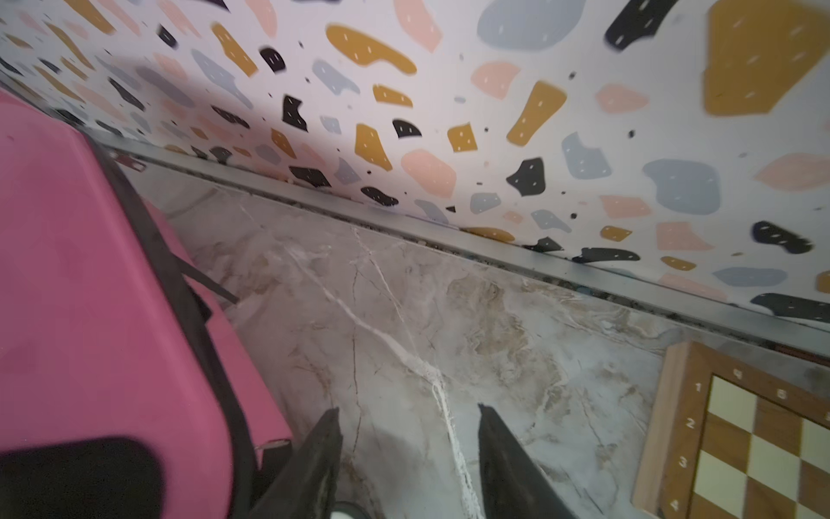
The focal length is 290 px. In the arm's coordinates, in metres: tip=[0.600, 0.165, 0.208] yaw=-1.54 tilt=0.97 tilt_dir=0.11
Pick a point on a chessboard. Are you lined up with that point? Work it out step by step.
Chessboard: at (736, 455)
Going straight down, the gripper lands at: (434, 428)
Offset right in the image ≈ 0.202 m
Offset up in the image ≈ -0.013 m
Image right, in the arm's axes = (cos(yaw), sin(yaw)) = (cos(-1.54), sin(-1.54)) = (0.031, -1.000)
Image up, in the arm's axes = (-sin(yaw), cos(yaw)) = (1.000, 0.031)
Move = offset right · image right + offset up · image up = 0.202 · (0.031, -1.000) + (-0.013) · (1.000, 0.031) = (-0.007, -0.202) m
Target = tip + move = (0.600, 0.165) + (-0.007, -0.202) = (0.593, -0.037) m
Length of the move = √((-0.007)² + (-0.202)²) = 0.202 m
Lined up (within 0.02 m)? 0.202 ≥ 0.02, so no
